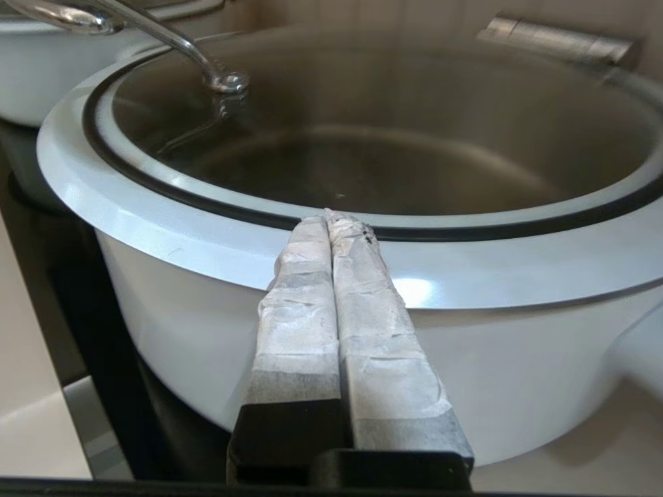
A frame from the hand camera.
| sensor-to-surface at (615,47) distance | 32.7cm |
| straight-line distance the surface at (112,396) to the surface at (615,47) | 39.5cm |
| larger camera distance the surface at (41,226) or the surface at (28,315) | the surface at (41,226) |
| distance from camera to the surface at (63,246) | 31.7cm |
